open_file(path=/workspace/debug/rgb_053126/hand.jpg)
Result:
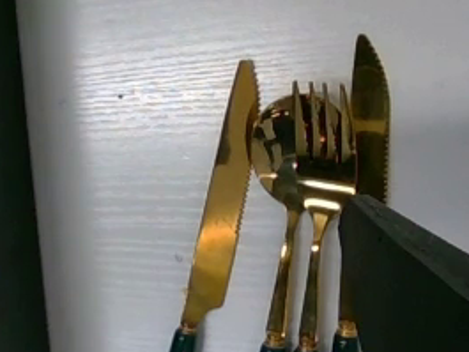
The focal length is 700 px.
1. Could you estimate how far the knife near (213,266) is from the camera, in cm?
29.6 centimetres
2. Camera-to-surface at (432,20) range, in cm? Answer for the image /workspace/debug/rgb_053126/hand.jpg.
26.1 centimetres
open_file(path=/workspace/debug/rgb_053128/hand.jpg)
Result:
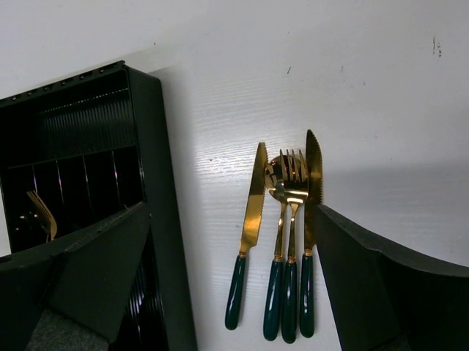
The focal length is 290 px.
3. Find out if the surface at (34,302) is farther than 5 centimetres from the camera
yes
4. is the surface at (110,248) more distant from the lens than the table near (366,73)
no
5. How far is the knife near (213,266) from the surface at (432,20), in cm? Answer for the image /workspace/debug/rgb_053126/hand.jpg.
13.1 centimetres
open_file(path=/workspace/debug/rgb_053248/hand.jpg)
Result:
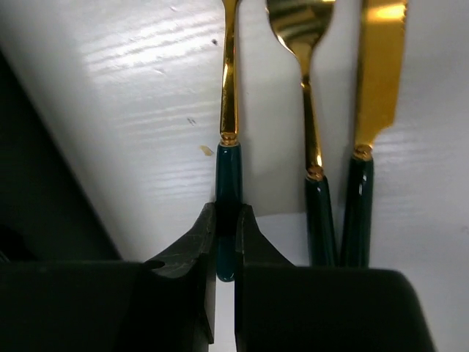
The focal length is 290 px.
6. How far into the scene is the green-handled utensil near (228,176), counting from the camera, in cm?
13.0 centimetres
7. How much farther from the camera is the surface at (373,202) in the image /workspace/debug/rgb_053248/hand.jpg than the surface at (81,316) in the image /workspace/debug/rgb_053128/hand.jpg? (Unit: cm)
4.8 centimetres
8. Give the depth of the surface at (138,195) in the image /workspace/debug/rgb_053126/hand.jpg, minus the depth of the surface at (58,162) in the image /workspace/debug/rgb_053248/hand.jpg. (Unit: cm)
16.0 centimetres
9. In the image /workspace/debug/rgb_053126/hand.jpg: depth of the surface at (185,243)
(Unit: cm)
29.9 centimetres
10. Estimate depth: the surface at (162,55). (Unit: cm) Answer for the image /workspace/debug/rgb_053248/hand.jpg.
11.6 centimetres
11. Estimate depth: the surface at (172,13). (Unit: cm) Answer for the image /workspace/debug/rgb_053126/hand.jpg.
28.6 centimetres
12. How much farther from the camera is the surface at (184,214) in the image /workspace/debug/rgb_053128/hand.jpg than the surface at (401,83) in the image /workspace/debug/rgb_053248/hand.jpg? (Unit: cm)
20.7 centimetres
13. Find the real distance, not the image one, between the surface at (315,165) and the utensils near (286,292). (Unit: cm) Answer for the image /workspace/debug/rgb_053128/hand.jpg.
12.4 centimetres
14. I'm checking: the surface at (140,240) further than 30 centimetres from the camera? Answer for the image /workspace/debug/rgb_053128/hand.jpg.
no
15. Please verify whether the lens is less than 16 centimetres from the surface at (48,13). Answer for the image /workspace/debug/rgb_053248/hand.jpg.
yes
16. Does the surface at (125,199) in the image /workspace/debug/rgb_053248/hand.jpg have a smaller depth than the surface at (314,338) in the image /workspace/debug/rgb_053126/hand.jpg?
yes
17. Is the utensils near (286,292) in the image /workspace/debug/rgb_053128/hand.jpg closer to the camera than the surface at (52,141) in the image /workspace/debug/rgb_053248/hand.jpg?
no
